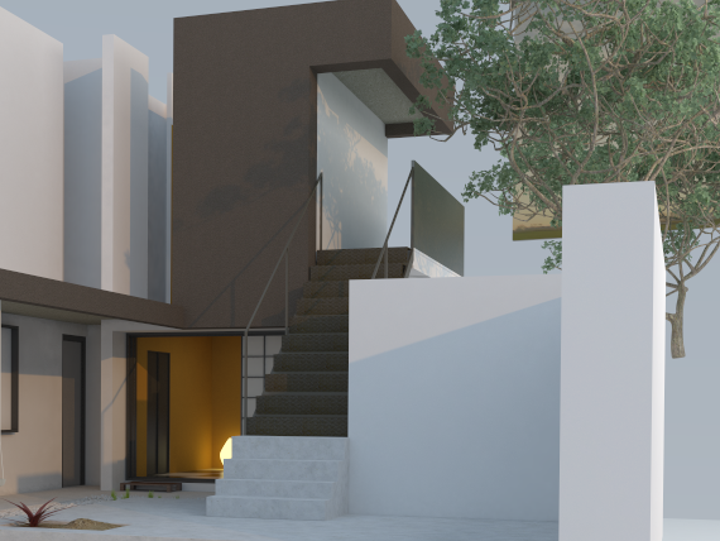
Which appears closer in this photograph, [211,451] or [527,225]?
[211,451]

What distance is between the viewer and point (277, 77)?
13.6 m

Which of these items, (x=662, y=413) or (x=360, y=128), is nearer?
(x=662, y=413)

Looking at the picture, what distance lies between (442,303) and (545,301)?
947 millimetres

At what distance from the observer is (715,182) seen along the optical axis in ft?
61.4

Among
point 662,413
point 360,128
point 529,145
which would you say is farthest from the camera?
point 529,145

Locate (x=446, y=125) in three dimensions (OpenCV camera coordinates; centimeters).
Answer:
(122, -201, 1622)

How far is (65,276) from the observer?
15371 millimetres

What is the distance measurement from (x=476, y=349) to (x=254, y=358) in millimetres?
4445

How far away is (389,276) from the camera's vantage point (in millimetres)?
12933

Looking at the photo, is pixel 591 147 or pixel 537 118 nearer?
pixel 591 147

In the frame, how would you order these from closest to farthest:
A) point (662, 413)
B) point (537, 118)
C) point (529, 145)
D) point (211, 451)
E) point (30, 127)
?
point (662, 413) < point (537, 118) < point (30, 127) < point (211, 451) < point (529, 145)

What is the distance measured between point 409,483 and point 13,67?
24.0ft

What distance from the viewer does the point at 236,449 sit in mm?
10740

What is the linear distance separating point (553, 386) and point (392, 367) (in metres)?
1.53

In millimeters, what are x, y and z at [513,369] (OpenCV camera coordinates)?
(1410, 910, 10262)

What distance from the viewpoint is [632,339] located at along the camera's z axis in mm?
6086

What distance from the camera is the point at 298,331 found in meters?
12.4

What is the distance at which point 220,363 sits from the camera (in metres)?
17.1

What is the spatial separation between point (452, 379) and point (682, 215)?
927cm

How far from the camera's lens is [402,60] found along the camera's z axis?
13.7 m

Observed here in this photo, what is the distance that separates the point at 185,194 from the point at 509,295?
197 inches

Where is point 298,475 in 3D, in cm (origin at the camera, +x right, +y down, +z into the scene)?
(-57, 192, 1033)
